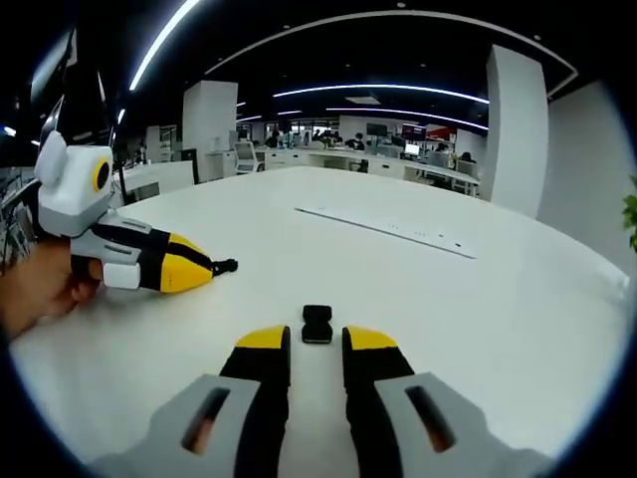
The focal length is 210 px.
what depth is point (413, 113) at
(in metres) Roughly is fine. approximately 4.10 m
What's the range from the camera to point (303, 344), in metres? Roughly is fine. approximately 0.12 m
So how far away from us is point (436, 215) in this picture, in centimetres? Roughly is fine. approximately 36 cm
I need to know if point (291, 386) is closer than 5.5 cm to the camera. no
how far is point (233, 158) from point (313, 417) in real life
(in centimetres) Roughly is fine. approximately 384 cm
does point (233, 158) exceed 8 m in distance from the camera no
